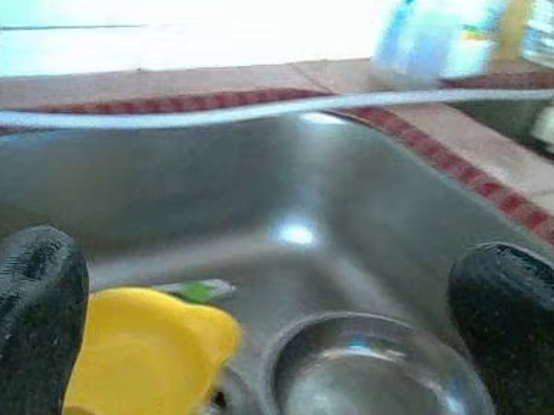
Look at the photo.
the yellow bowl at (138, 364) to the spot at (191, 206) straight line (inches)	6.3
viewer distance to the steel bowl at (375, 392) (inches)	17.1
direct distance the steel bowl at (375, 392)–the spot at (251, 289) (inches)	5.4
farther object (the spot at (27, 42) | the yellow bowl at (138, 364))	spot at (27, 42)
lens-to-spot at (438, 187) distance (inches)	17.4
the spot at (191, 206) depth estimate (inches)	19.2
